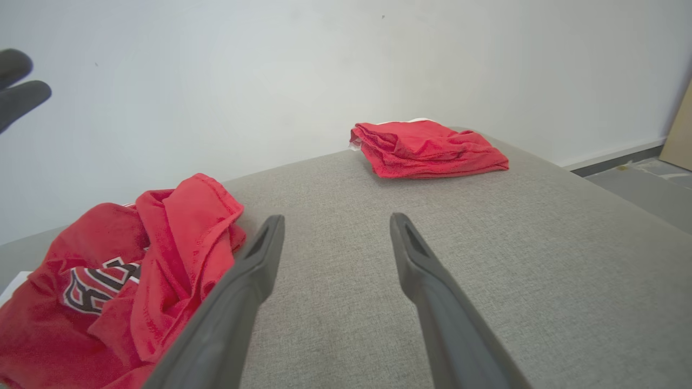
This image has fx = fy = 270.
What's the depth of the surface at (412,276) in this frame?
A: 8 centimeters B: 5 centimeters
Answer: A
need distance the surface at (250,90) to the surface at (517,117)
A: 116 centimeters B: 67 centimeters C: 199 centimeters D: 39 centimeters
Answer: B
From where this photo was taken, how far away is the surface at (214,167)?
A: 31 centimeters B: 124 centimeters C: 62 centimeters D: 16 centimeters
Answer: C
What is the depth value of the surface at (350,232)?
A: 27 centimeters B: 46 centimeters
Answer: A
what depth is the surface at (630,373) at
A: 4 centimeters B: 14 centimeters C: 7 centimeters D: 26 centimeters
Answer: B
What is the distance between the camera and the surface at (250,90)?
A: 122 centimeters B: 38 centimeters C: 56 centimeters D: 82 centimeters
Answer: C
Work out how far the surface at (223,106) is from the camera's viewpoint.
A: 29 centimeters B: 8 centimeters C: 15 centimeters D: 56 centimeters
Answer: D
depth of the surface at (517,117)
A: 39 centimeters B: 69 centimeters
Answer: B
